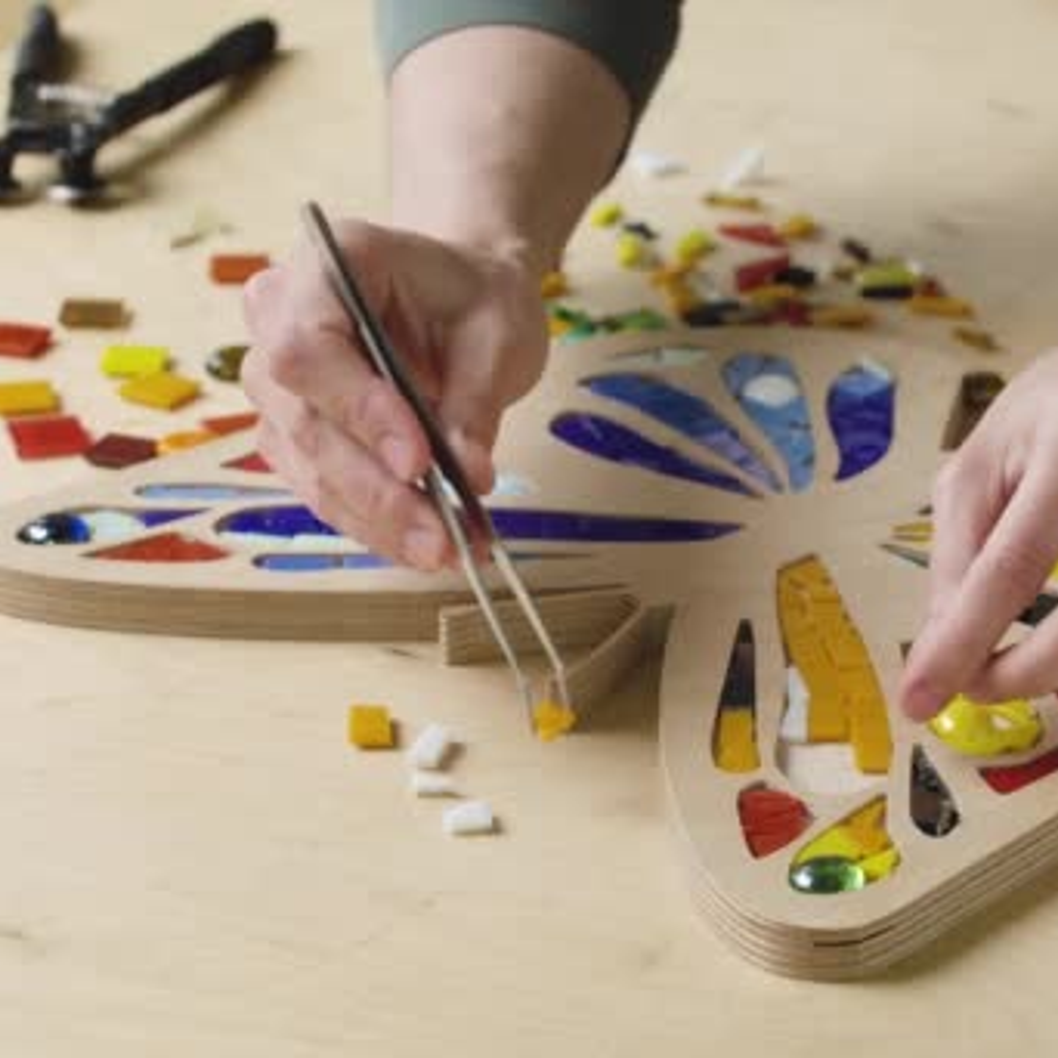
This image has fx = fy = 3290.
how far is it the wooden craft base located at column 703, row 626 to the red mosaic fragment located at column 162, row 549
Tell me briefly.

Roughly 15.2 cm in a straight line.

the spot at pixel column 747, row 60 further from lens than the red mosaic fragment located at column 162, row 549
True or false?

True

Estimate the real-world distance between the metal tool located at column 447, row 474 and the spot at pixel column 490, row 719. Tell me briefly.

Roughly 7.7 cm.

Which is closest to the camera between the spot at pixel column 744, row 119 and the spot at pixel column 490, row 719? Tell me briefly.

It's the spot at pixel column 490, row 719.

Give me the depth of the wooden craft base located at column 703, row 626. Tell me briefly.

Depth: 88.3 cm.

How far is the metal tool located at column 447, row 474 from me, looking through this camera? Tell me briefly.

It's 83.3 cm away.

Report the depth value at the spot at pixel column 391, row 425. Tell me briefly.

83.8 cm from the camera.

